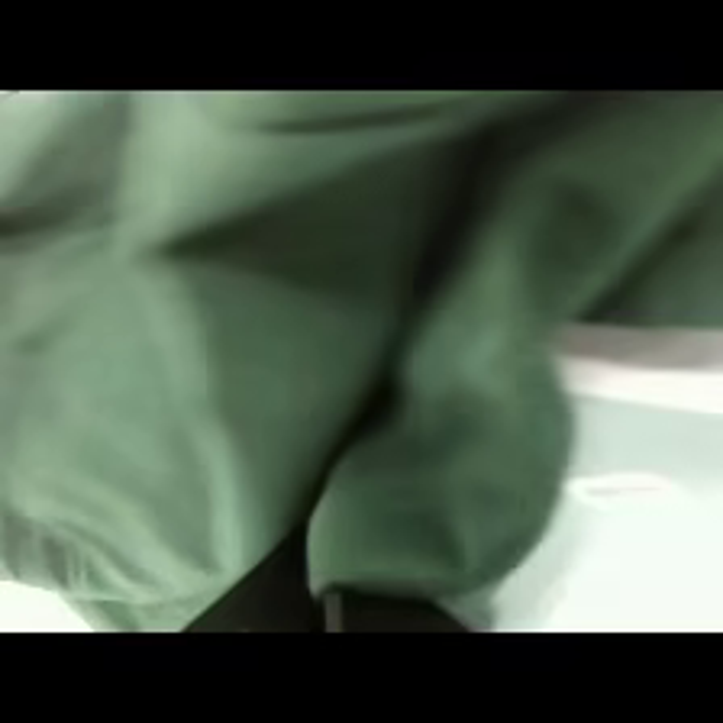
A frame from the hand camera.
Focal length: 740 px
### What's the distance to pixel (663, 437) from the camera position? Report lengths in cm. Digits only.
14.0

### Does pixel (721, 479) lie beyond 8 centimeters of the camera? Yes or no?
Yes.

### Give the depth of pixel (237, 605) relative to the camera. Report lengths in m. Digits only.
0.140

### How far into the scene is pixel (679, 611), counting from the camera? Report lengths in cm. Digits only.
15.0

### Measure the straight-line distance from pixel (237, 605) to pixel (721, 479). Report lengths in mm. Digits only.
92

